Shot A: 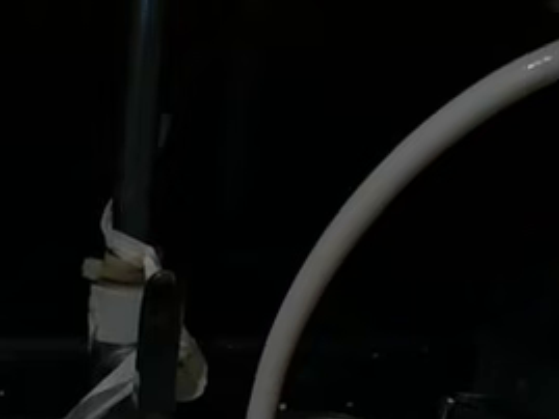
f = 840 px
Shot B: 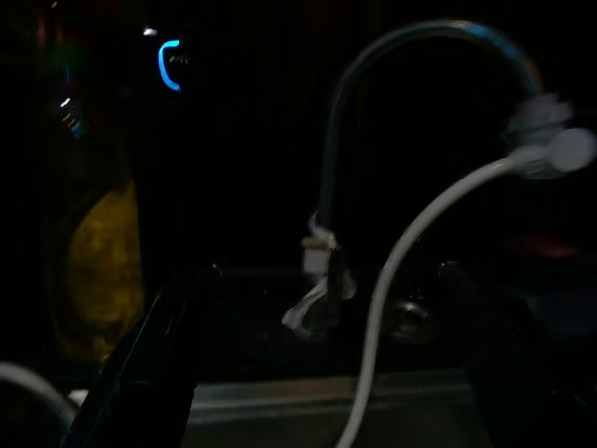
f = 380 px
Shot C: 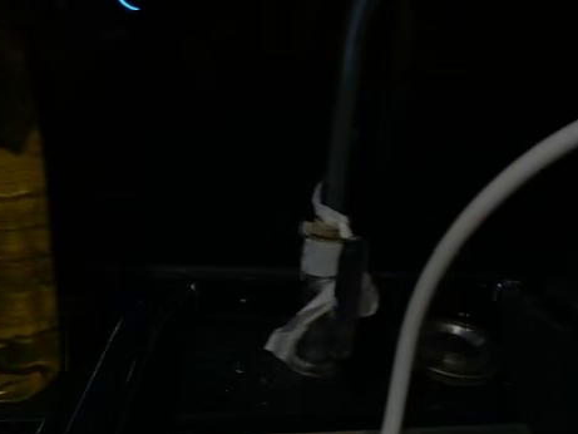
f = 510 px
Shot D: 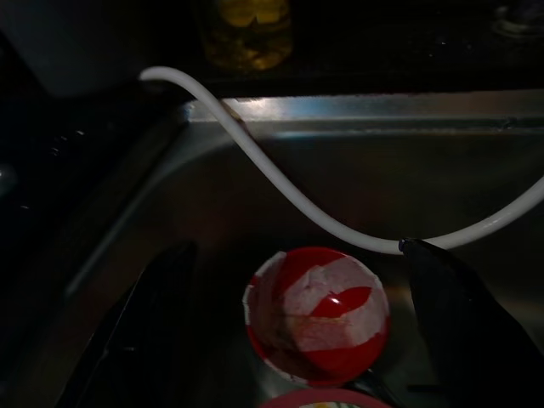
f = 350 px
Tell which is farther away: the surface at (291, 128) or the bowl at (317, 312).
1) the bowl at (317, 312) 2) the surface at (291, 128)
1) the bowl at (317, 312)
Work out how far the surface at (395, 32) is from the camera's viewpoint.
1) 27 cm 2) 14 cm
1) 27 cm
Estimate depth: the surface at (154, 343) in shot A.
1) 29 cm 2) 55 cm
1) 29 cm
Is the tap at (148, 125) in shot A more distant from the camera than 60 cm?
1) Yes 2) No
2) No
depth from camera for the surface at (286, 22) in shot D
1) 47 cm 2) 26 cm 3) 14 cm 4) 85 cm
2) 26 cm
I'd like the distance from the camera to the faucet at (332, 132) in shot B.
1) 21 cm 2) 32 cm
2) 32 cm
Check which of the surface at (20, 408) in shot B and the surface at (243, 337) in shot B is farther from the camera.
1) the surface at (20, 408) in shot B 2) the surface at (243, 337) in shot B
2) the surface at (243, 337) in shot B
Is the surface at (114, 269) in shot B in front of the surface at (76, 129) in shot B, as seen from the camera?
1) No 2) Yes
1) No
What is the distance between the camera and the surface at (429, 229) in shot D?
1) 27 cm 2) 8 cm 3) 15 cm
1) 27 cm
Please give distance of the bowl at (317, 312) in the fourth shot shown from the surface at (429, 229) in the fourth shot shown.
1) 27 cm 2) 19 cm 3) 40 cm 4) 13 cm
4) 13 cm
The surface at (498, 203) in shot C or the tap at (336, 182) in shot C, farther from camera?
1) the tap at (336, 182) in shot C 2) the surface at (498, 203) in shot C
1) the tap at (336, 182) in shot C
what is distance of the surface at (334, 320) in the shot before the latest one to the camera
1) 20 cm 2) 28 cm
2) 28 cm
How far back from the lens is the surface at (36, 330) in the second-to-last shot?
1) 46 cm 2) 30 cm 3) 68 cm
2) 30 cm
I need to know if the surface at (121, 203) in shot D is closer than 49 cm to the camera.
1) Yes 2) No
1) Yes
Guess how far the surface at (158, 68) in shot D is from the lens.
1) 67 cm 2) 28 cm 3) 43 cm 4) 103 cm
2) 28 cm
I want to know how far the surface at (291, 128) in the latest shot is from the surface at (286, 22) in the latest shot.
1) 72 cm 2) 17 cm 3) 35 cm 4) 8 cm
4) 8 cm
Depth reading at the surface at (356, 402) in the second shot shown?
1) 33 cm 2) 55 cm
1) 33 cm
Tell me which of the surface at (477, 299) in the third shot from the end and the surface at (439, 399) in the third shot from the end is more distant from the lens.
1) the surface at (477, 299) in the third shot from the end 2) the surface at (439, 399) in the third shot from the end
2) the surface at (439, 399) in the third shot from the end
